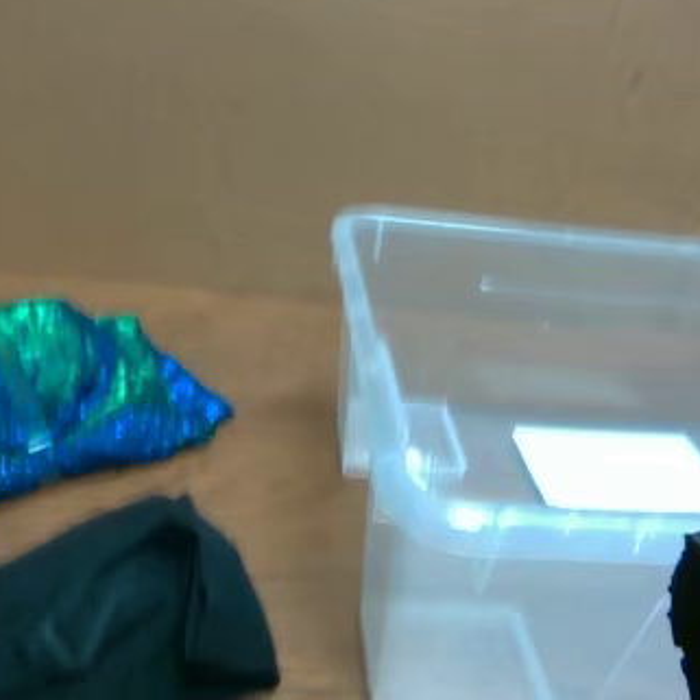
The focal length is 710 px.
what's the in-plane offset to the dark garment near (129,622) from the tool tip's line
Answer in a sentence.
Aligning the claw with the dark garment near (129,622) in the gripper frame takes 0.076 m left and 0.156 m down.

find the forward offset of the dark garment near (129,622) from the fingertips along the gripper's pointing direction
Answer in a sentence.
The dark garment near (129,622) lies ahead of the gripper tips, along the gripper axis, by 0.120 m.

